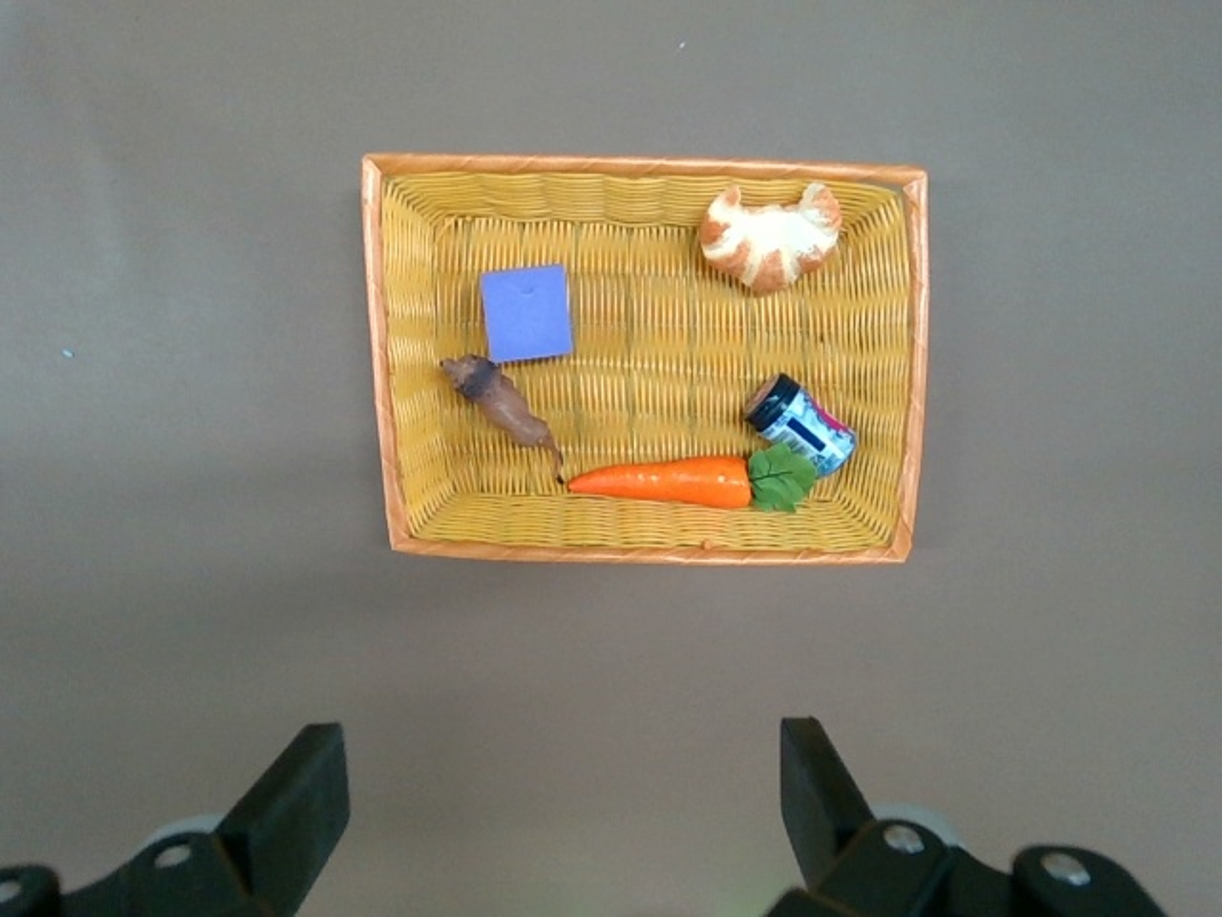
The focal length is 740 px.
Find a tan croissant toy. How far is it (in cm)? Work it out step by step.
Pixel: (766, 247)
Edges: (701, 240), (837, 237)
Apparent size = √((837 − 701)² + (240 − 237)²) = 136 px
Physical size ≈ 9.5 cm
Depth = focal length × physical size ÷ apparent size = 740 × 9.5 ÷ 136 = 51.7 cm
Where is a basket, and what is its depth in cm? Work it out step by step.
Pixel: (676, 344)
Edges: (374, 356), (925, 364)
Apparent size = √((925 − 374)² + (364 − 356)²) = 551 px
Physical size ≈ 39.4 cm
Depth = focal length × physical size ÷ apparent size = 740 × 39.4 ÷ 551 = 52.9 cm
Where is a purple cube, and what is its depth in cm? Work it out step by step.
Pixel: (527, 323)
Edges: (522, 270), (532, 357)
Apparent size = √((532 − 522)² + (357 − 270)²) = 88 px
Physical size ≈ 6.1 cm
Depth = focal length × physical size ÷ apparent size = 740 × 6.1 ÷ 88 = 51.3 cm
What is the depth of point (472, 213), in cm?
55.2
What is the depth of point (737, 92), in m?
0.560
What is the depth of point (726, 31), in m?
0.553
